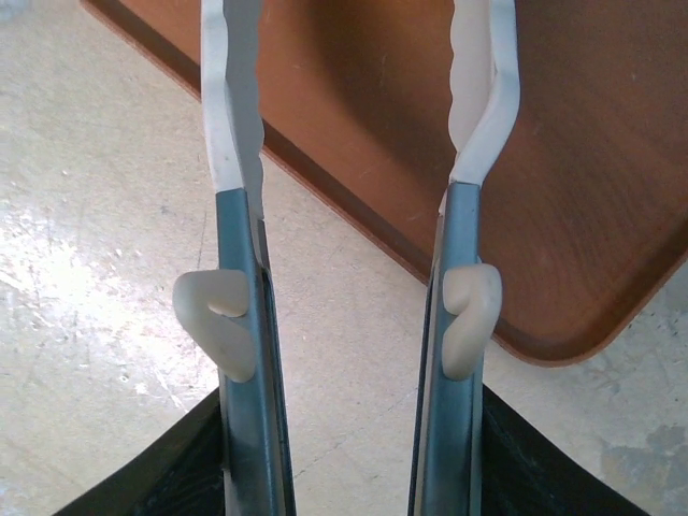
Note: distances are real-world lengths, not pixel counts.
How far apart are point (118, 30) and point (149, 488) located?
15.7 centimetres

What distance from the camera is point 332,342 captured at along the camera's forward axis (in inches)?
7.41

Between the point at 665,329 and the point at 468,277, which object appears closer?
the point at 468,277

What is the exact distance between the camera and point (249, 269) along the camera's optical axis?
0.262 feet

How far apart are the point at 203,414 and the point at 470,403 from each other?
0.05m

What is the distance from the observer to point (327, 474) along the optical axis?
20.0cm

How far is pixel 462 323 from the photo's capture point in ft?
0.23

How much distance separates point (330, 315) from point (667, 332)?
16.5cm

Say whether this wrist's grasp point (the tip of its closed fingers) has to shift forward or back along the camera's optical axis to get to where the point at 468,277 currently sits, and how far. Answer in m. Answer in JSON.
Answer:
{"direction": "back", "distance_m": 0.023}

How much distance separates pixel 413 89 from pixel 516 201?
0.07 metres

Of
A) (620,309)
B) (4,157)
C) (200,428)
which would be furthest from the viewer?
(620,309)

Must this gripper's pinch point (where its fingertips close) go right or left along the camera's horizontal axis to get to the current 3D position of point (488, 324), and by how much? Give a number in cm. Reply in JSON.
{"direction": "right", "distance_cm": 2.2}

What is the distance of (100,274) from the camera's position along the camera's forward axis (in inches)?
6.83

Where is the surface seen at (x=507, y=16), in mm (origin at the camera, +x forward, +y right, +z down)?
(91, 36, -52)

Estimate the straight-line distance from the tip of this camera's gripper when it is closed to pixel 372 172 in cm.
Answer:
10.3

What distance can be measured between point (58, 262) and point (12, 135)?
0.169ft

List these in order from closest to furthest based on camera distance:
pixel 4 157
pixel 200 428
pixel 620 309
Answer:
pixel 200 428 < pixel 4 157 < pixel 620 309

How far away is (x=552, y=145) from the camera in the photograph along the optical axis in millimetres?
177

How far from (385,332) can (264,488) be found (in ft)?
0.41

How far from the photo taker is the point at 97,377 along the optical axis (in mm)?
181

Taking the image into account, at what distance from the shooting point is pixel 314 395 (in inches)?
7.56

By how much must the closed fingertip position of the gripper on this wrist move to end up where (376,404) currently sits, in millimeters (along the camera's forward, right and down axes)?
(100, 14, 37)

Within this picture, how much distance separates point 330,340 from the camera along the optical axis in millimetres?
188

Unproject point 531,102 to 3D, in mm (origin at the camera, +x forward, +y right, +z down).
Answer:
(173, 78, -63)

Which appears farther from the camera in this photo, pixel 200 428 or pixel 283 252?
pixel 283 252

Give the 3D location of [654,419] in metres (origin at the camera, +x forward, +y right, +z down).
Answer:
(0.212, 0.157, 0.083)
